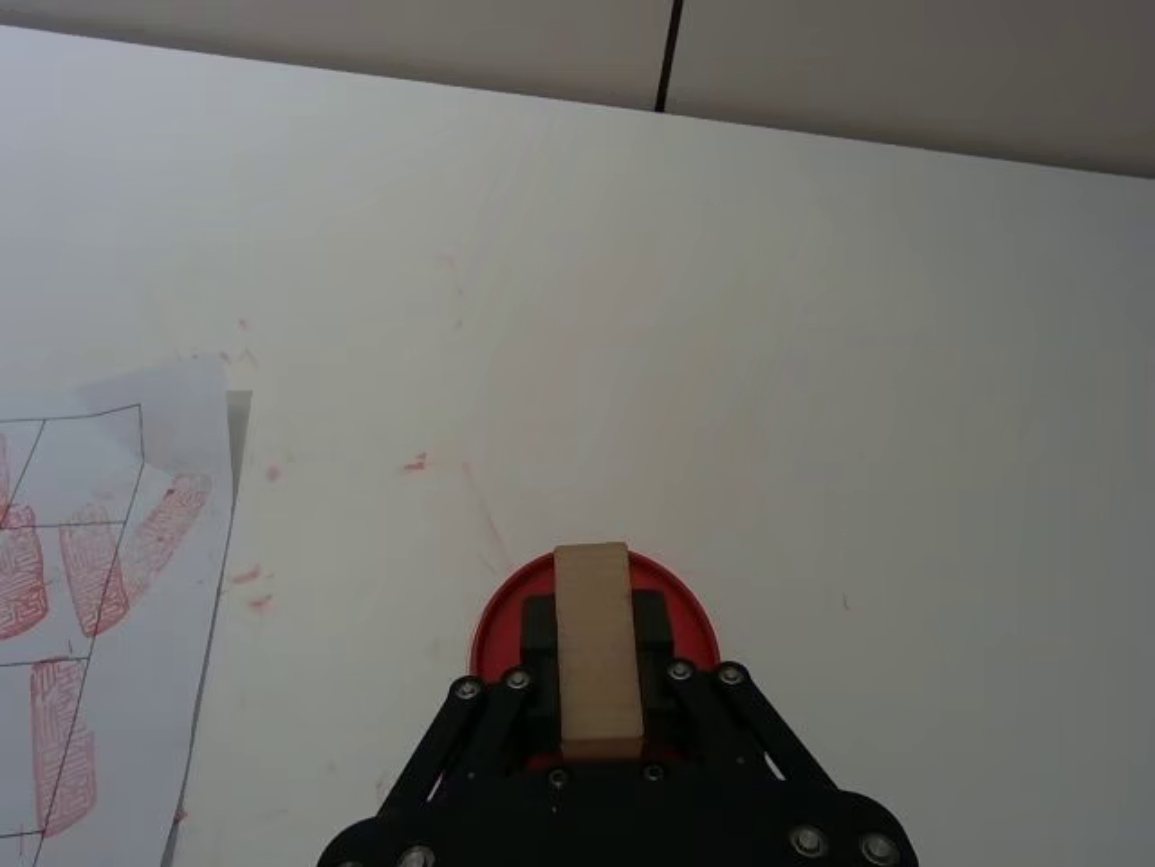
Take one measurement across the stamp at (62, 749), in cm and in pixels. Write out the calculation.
Real span ≈ 4.1 cm
Opposite edges: (58, 661), (67, 828)
Apparent span = √((67 − 58)² + (828 − 661)²) = 167 px
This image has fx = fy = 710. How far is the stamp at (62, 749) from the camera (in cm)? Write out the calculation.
Distance from the camera = focal length × real span / apparent span = 710 × 4.1 / 167 = 17.4 cm
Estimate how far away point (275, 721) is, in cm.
17.8
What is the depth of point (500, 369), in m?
0.25
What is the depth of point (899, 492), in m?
0.23
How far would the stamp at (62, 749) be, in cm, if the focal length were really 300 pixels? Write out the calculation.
Distance from the camera = focal length × real span / apparent span = 300 × 4.1 / 167 = 7.4 cm
